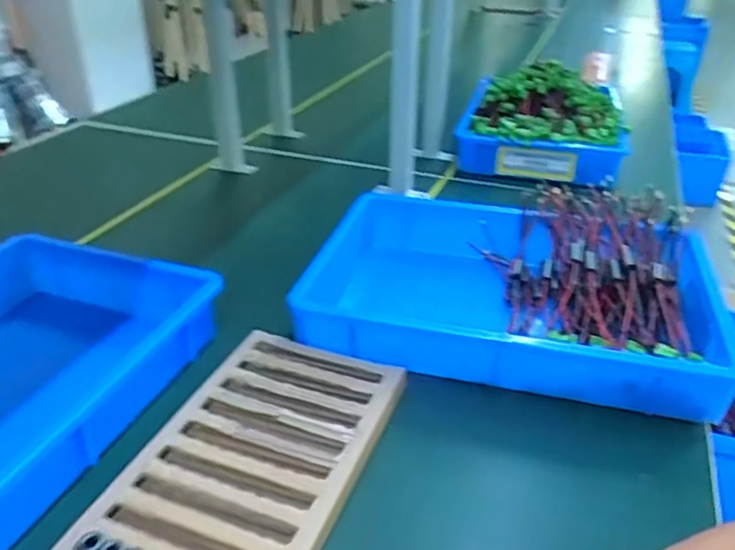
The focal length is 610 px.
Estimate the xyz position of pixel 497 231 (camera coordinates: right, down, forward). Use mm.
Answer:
(171, -58, 800)

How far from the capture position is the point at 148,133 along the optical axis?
3.999 feet

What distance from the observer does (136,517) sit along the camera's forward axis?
472mm

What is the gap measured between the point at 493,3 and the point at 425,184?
141.9 cm

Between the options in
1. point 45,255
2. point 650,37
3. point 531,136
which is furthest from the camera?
point 650,37

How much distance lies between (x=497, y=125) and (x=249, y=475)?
28.66 inches

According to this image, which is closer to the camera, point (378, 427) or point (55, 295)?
point (378, 427)

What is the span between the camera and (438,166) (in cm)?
115.0

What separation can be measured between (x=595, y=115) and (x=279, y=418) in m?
0.818

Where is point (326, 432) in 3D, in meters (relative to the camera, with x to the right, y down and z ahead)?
(-0.036, 0.142, 0.555)

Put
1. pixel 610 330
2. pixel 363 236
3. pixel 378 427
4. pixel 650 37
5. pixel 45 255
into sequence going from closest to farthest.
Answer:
pixel 378 427 → pixel 610 330 → pixel 45 255 → pixel 363 236 → pixel 650 37

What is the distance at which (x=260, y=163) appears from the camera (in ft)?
3.806

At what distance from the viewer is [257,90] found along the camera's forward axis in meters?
1.128

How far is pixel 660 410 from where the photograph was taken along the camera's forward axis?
0.580 meters

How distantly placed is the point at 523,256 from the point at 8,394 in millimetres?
612

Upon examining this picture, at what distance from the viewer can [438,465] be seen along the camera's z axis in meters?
0.582

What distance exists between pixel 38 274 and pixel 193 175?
0.353m

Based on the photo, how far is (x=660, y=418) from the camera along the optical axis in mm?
585

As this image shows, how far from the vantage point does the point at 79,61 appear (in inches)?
95.47

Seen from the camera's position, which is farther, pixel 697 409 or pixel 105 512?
pixel 697 409

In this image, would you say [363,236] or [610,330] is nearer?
[610,330]

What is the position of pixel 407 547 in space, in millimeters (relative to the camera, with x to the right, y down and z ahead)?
(38, 260, 588)

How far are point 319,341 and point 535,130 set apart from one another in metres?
0.575
